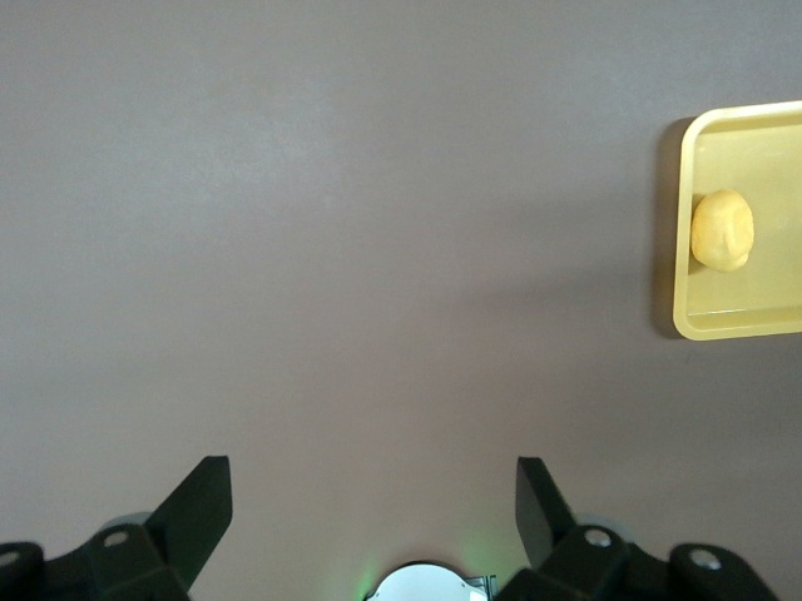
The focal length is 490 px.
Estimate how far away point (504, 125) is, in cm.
54.2
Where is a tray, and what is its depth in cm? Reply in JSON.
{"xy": [739, 319], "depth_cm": 58.4}
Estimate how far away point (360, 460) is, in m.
0.650
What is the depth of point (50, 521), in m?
0.688
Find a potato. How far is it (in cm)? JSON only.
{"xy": [723, 228], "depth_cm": 52.3}
